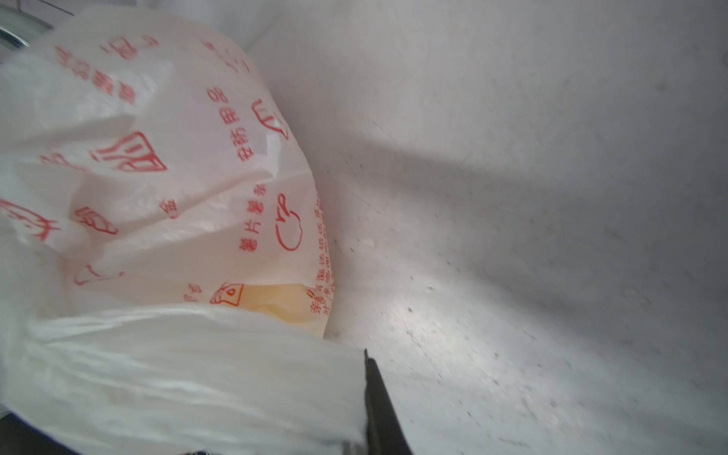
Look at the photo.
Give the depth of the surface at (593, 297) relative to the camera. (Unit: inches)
4.4 in, roughly.
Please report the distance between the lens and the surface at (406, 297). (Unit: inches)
6.2 in, roughly.
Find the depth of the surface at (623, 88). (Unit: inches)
The surface at (623, 88) sits about 4.1 in away.
